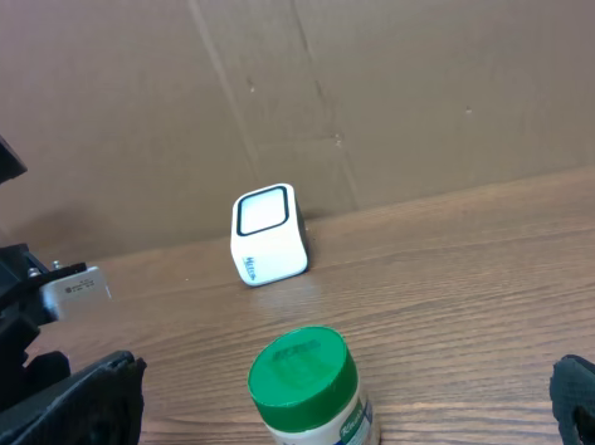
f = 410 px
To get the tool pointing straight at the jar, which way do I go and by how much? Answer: Approximately 28 mm to the left and 111 mm down.
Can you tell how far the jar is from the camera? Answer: The jar sits about 227 mm away.
